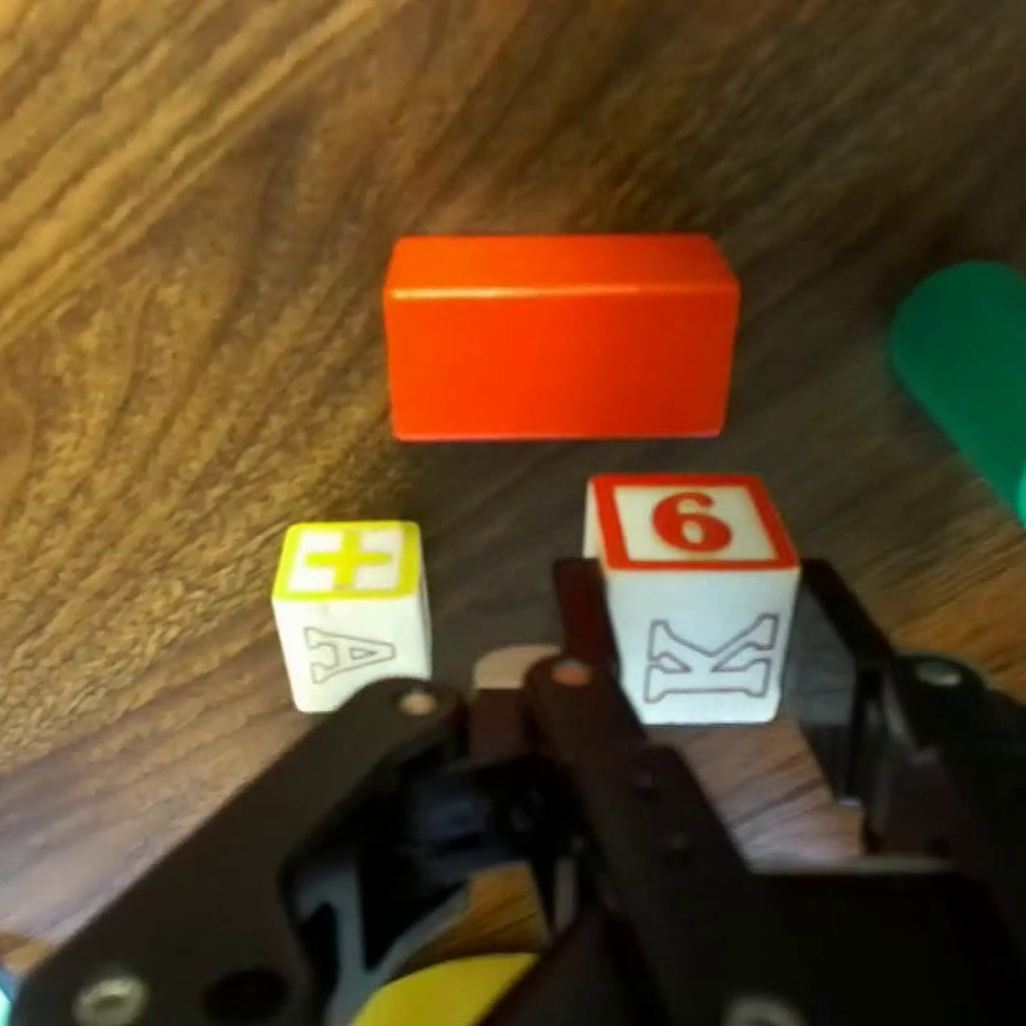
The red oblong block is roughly 3.7 centimetres across.
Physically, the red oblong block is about 5.9 centimetres in length.
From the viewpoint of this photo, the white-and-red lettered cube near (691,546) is 16.2 centimetres away.
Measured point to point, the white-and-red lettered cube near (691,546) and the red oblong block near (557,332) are 4.4 centimetres apart.
